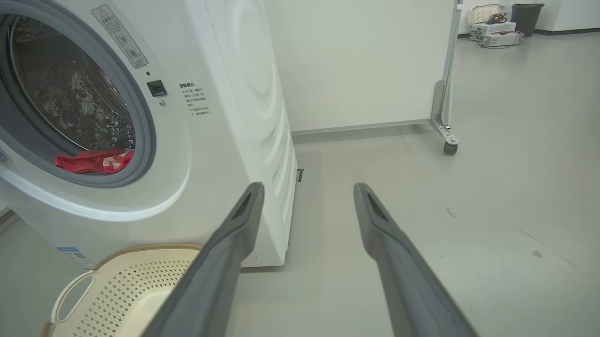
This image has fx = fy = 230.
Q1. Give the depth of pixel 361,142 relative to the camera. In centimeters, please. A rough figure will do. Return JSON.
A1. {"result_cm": 100}

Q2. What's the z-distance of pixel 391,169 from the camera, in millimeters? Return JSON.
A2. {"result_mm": 820}

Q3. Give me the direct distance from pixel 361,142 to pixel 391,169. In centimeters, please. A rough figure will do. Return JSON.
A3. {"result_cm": 23}

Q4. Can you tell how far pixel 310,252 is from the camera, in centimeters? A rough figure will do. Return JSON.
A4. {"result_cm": 60}

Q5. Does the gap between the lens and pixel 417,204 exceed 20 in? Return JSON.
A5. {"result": true}

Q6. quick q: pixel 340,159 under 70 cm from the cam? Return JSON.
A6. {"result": false}

